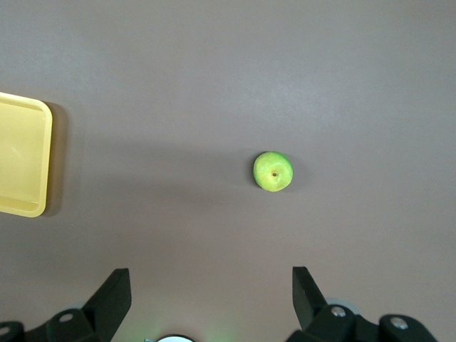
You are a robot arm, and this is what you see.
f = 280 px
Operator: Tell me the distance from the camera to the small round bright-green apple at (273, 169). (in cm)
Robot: Approximately 54cm.
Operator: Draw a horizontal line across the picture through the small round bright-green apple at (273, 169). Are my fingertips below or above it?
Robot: The fingertips appear below the small round bright-green apple at (273, 169) in the picture.
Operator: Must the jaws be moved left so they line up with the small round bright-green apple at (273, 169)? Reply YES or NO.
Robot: NO
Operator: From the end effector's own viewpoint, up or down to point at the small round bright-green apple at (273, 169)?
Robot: The answer is up.
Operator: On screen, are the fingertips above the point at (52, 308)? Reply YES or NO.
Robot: YES.
